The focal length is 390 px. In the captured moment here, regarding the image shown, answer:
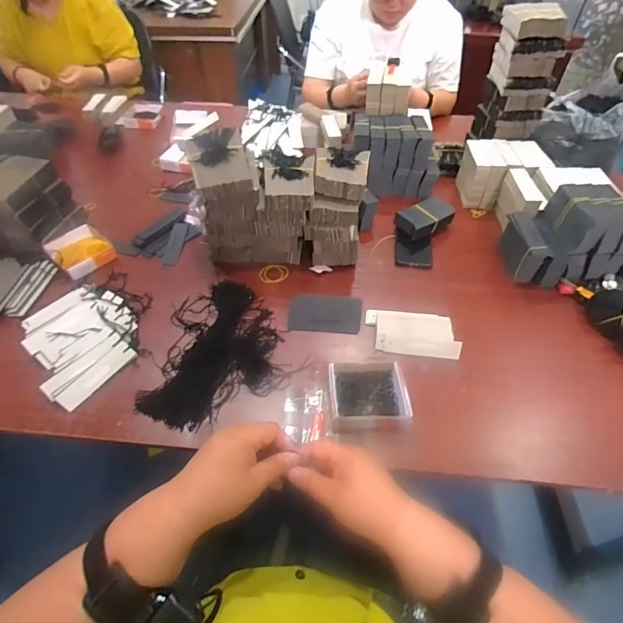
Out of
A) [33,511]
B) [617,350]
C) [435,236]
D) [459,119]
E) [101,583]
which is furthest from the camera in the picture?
[459,119]

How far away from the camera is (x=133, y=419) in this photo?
1.905ft

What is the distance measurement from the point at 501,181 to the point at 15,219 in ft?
3.371

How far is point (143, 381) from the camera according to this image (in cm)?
61.7

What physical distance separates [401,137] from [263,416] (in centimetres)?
69.5

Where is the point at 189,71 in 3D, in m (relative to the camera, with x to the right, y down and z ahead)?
(-0.599, -1.181, 1.942)

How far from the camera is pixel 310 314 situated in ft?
2.341

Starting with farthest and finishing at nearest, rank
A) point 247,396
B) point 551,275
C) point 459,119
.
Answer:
1. point 459,119
2. point 551,275
3. point 247,396

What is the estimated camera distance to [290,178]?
721mm

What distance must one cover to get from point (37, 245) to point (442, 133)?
50.58 inches

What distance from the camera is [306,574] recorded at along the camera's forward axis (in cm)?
41.4

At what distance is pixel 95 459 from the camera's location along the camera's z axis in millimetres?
1171

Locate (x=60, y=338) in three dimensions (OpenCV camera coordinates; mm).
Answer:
(-410, 45, 643)

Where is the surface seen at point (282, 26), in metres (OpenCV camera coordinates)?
(-0.153, -1.526, 2.113)

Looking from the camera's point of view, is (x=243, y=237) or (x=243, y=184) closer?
(x=243, y=184)

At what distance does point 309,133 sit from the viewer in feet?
3.727

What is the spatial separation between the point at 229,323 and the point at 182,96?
1774mm

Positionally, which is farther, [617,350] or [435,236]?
[435,236]

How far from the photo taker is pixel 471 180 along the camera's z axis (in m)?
0.934

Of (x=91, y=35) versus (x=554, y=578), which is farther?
(x=91, y=35)

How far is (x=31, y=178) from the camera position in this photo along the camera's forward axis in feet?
2.517

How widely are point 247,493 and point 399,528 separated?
0.458ft

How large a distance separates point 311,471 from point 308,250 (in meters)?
0.496
